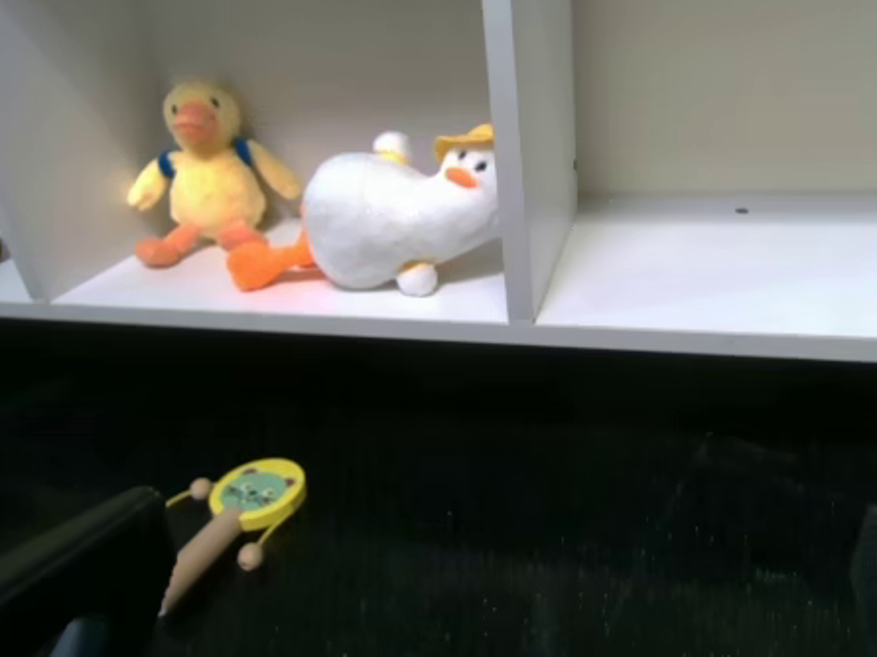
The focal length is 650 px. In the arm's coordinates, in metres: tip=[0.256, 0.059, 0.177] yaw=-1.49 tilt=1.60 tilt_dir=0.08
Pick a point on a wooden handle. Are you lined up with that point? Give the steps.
Wooden handle: pixel (221, 529)
Where the gripper would land if lowered straight down: below the picture
Error right in the picture ≈ -0.148 m
Error up in the picture ≈ 0.154 m
Picture right, in the arm's axes = (cos(yaw), sin(yaw)) = (cos(-1.49), sin(-1.49)) = (0.081, -0.997)
Picture up, in the arm's axes = (-sin(yaw), cos(yaw)) = (0.997, 0.081)
Move = error right × picture right + error up × picture up = -0.148 × (0.081, -0.997) + 0.154 × (0.997, 0.081) = (0.142, 0.160) m
New position = tip + move = (0.256, 0.059) + (0.142, 0.160) = (0.398, 0.219) m
Distance to move = √(0.142² + 0.160²) = 0.214 m
Lined up (within 0.02 m)? 0.214 ≥ 0.02, so no
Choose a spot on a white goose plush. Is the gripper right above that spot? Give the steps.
White goose plush: pixel (397, 219)
Where the gripper would land if lowered straight down: below the picture
Error right in the picture ≈ -0.053 m
Error up in the picture ≈ 0.251 m
Picture right, in the arm's axes = (cos(yaw), sin(yaw)) = (cos(-1.49), sin(-1.49)) = (0.081, -0.997)
Picture up, in the arm's axes = (-sin(yaw), cos(yaw)) = (0.997, 0.081)
Move = error right × picture right + error up × picture up = -0.053 × (0.081, -0.997) + 0.251 × (0.997, 0.081) = (0.246, 0.073) m
New position = tip + move = (0.256, 0.059) + (0.246, 0.073) = (0.502, 0.132) m
Distance to move = √(0.246² + 0.073²) = 0.257 m
Lined up (within 0.02 m)? 0.257 ≥ 0.02, so no
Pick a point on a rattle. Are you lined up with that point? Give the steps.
Rattle: pixel (257, 492)
Where the gripper would land if lowered straight down: below the picture
Error right in the picture ≈ -0.140 m
Error up in the picture ≈ 0.183 m
Picture right, in the arm's axes = (cos(yaw), sin(yaw)) = (cos(-1.49), sin(-1.49)) = (0.081, -0.997)
Picture up, in the arm's axes = (-sin(yaw), cos(yaw)) = (0.997, 0.081)
Move = error right × picture right + error up × picture up = -0.140 × (0.081, -0.997) + 0.183 × (0.997, 0.081) = (0.171, 0.154) m
New position = tip + move = (0.256, 0.059) + (0.171, 0.154) = (0.427, 0.213) m
Distance to move = √(0.171² + 0.154²) = 0.230 m
Lined up (within 0.02 m)? 0.230 ≥ 0.02, so no
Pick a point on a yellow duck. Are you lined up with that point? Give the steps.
Yellow duck: pixel (209, 170)
Where the gripper would land if lowered straight down: below the picture
Error right in the picture ≈ -0.199 m
Error up in the picture ≈ 0.363 m
Picture right, in the arm's axes = (cos(yaw), sin(yaw)) = (cos(-1.49), sin(-1.49)) = (0.081, -0.997)
Picture up, in the arm's axes = (-sin(yaw), cos(yaw)) = (0.997, 0.081)
Move = error right × picture right + error up × picture up = -0.199 × (0.081, -0.997) + 0.363 × (0.997, 0.081) = (0.346, 0.228) m
New position = tip + move = (0.256, 0.059) + (0.346, 0.228) = (0.602, 0.287) m
Distance to move = √(0.346² + 0.228²) = 0.414 m
Lined up (within 0.02 m)? 0.414 ≥ 0.02, so no
